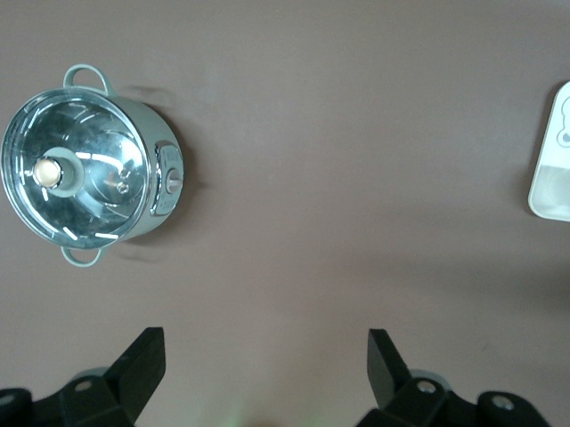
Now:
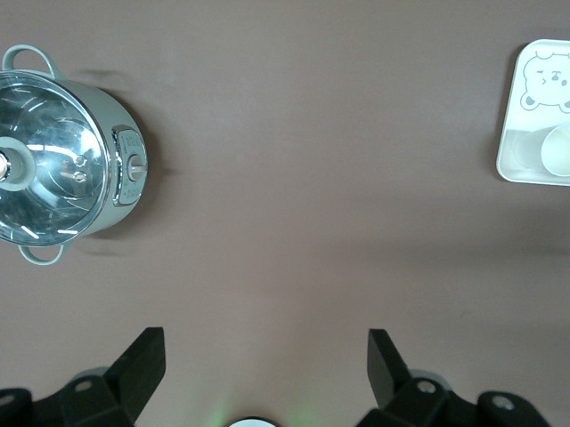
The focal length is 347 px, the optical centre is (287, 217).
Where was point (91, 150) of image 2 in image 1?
[132, 161]
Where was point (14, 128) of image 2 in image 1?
[66, 137]
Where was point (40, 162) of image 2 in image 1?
[87, 170]
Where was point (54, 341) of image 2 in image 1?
[82, 337]
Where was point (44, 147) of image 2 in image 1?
[91, 155]
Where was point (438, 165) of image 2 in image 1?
[468, 195]
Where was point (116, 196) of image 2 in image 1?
[153, 206]
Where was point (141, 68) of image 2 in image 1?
[184, 86]
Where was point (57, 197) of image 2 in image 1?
[100, 205]
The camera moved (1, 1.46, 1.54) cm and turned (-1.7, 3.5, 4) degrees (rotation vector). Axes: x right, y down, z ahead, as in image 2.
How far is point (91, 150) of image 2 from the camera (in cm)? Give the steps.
Match in image 1: (132, 161)
Lens distortion: small
With the camera's turn undone = (132, 161) rotated by (1.7, -3.5, -4) degrees = (101, 161)
Disparity in y = 161 − 150 = 11 px
Pixels from centre = 161 − 217 = -56 px
Depth = (focal length × move down − pixels from centre × move ahead) / disparity = (347 × 1.46 − (-56) × 1.54) / 11 = (506.62 − (-86.24)) / 11 = 592.86 / 11 = 53.9 cm
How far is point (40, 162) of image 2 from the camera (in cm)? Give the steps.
Match in image 1: (87, 170)
Lens distortion: small
With the camera's turn undone = (87, 170) rotated by (1.7, -3.5, -4) degrees = (53, 173)
Disparity in x = 53 − 40 = 13 px
Pixels from centre = 53 − 287 = -234 px
Depth = (focal length × move right − pixels from centre × move ahead) / disparity = (347 × 1 − (-234) × 1.54) / 13 = (347 − (-360.36)) / 13 = 707.36 / 13 = 54.4 cm
